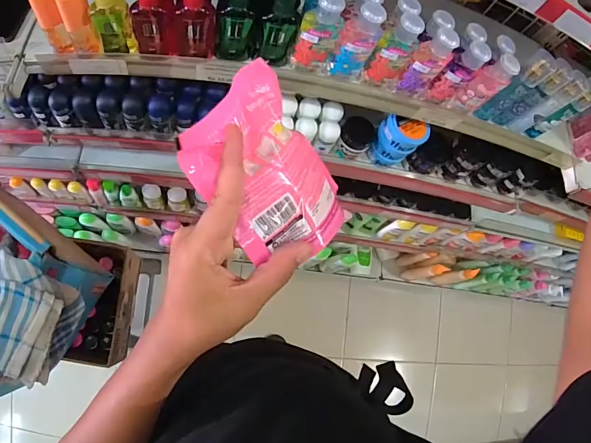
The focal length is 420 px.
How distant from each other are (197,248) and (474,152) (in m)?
0.590

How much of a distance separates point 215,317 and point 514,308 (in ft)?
6.122

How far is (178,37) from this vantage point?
464 millimetres

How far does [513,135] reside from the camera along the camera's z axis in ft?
1.928

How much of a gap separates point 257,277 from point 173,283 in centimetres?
5.5

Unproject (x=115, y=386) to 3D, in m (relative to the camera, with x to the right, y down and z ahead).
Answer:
(-0.144, 0.132, 0.296)

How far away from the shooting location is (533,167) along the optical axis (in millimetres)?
687

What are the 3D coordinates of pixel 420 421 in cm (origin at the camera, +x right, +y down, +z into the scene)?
(53.7, 80.0, 152.4)

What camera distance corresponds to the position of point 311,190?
284 mm

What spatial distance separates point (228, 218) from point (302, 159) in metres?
0.071

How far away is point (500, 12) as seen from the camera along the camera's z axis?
682 mm

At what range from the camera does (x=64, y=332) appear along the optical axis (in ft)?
1.348

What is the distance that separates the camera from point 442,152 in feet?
2.290

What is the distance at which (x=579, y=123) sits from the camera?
0.658 meters

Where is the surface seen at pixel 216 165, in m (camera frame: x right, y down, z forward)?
(-0.048, -0.035, 0.252)

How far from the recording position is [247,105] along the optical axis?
0.901ft
